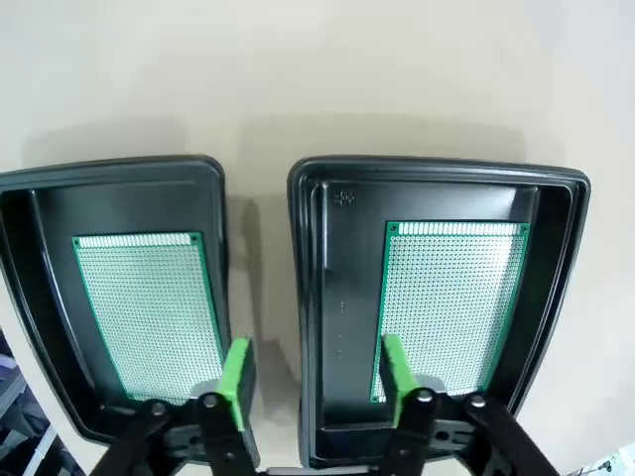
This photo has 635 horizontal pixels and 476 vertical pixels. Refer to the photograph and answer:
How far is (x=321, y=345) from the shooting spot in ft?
0.620

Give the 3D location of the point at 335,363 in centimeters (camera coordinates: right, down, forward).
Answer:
(1.0, 6.8, 19.5)

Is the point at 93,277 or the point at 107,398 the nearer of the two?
the point at 93,277

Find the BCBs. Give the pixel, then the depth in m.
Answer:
(451,298), 0.183 m

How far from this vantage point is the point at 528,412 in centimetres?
22.9

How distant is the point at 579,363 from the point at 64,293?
36.0 cm

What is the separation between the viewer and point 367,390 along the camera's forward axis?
0.205 metres

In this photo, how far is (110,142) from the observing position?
14.6 centimetres

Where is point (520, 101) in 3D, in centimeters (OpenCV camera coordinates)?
(9.8, -6.8, 14.4)

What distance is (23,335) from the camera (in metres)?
0.192

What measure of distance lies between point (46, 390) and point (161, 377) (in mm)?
128

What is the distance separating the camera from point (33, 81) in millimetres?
130

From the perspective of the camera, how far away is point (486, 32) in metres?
0.132

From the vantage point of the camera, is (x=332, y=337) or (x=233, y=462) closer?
(x=233, y=462)

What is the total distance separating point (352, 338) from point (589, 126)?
0.178 metres

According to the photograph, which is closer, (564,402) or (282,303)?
(282,303)

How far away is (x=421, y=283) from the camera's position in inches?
7.04

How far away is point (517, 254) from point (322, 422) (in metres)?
0.157
